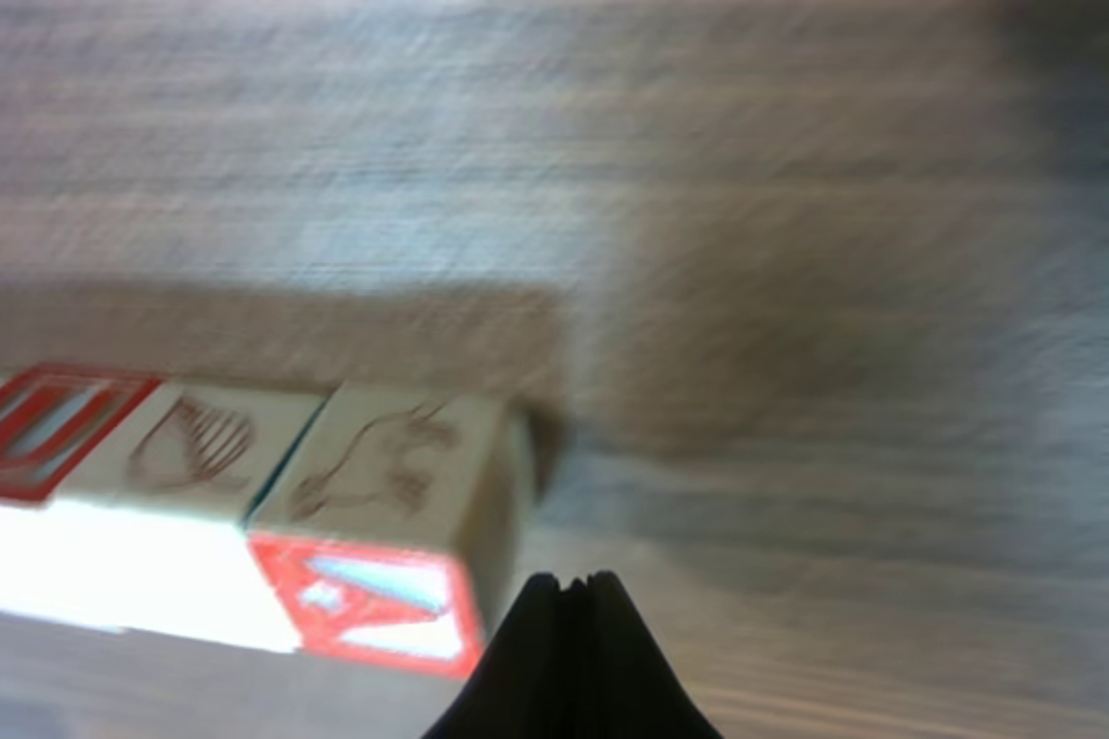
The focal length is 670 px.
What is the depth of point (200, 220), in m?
0.092
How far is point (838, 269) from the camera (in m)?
0.079
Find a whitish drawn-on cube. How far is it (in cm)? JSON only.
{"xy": [383, 526], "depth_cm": 8.4}
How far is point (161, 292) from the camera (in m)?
0.102
